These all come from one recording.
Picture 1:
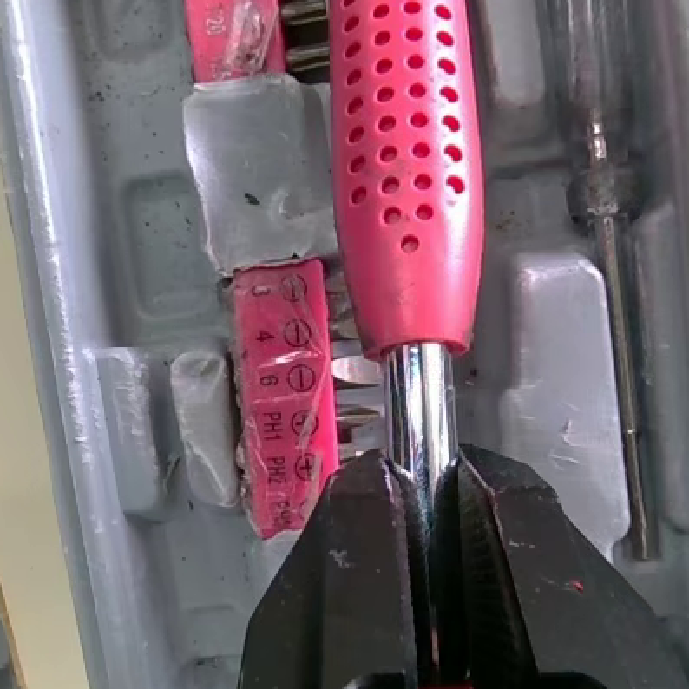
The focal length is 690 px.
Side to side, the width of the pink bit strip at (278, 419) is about 16 mm.
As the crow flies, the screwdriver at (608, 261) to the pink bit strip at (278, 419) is 63 mm.
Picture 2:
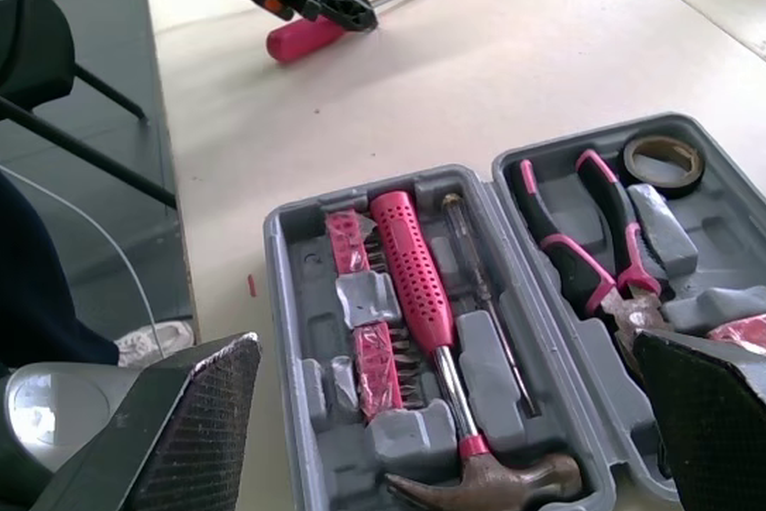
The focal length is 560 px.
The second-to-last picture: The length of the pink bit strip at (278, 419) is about 46 mm.
